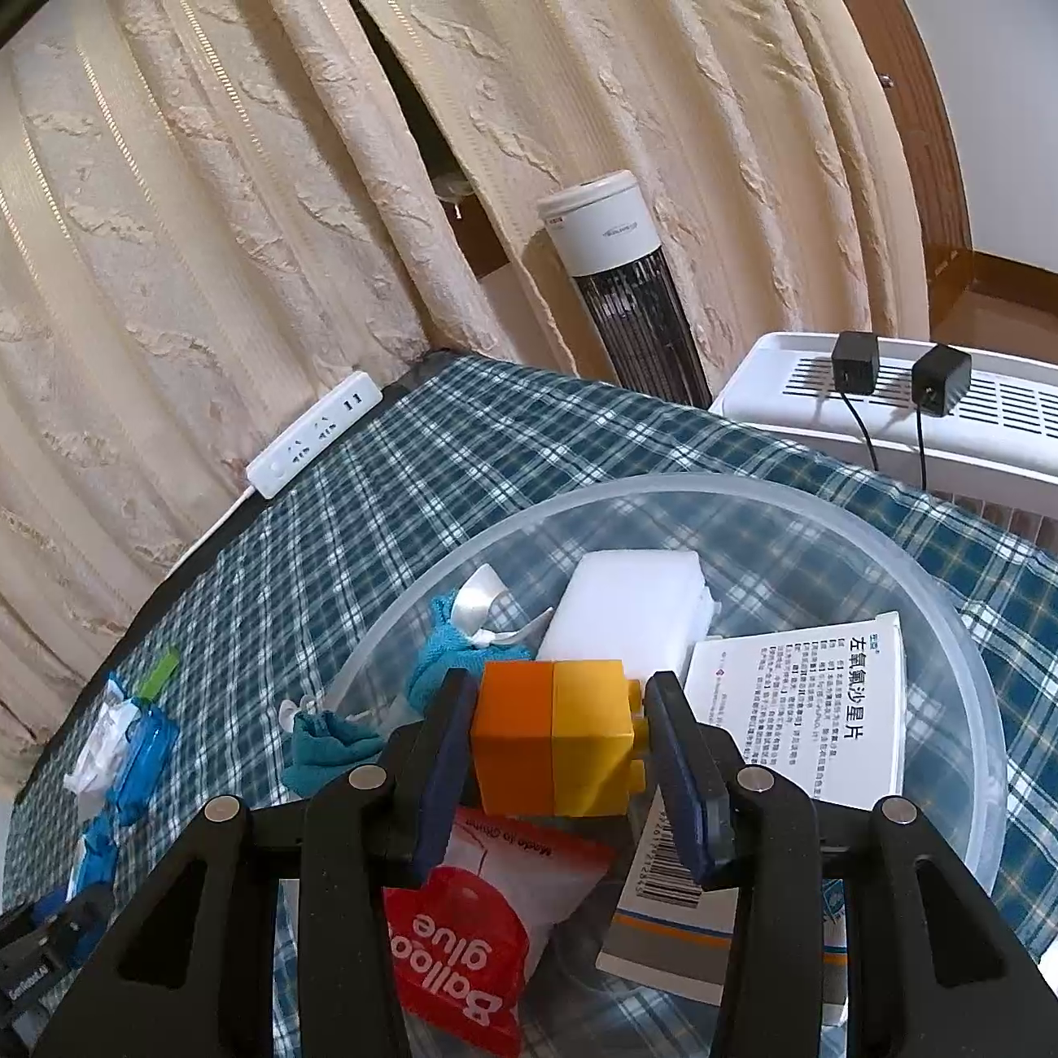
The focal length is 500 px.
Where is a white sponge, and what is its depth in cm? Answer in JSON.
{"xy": [631, 599], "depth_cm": 15.8}
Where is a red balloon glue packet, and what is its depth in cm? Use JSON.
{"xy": [468, 937], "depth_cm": 10.6}
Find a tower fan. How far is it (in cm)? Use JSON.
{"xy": [622, 277], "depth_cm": 50.2}
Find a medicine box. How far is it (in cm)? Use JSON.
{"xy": [818, 701], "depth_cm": 10.8}
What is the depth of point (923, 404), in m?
0.34
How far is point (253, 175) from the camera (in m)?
0.34
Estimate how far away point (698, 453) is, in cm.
23.5
